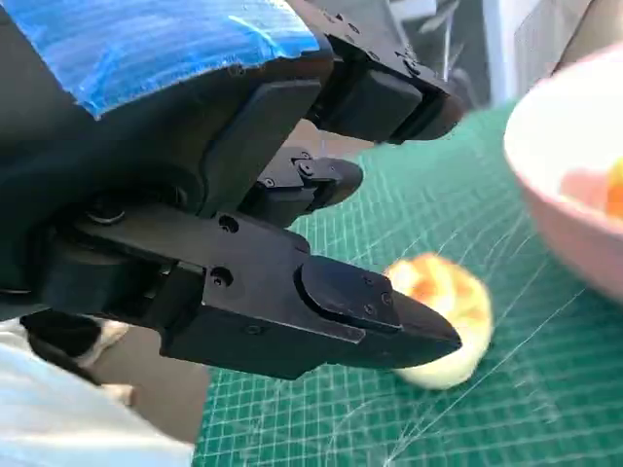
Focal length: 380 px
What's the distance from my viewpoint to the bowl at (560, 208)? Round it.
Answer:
Approx. 0.16 metres.
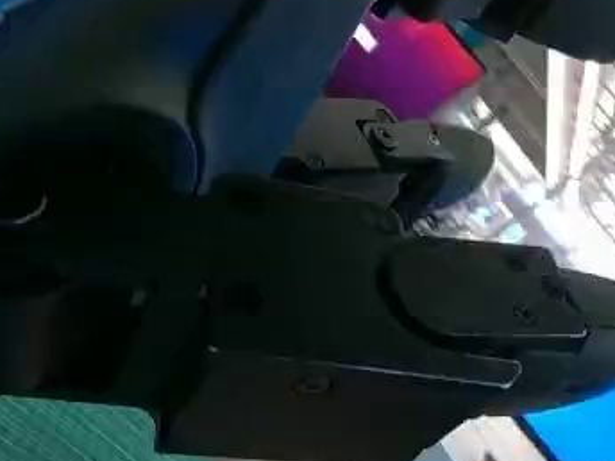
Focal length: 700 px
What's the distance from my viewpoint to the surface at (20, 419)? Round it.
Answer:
Approx. 0.41 metres.
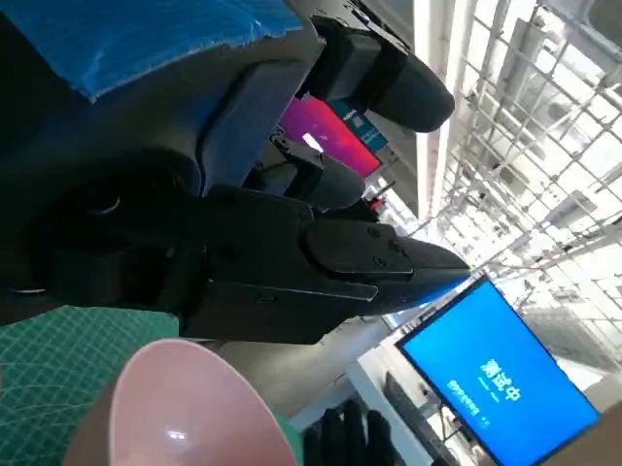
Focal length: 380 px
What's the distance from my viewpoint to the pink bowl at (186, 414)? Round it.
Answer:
Approx. 0.34 metres.
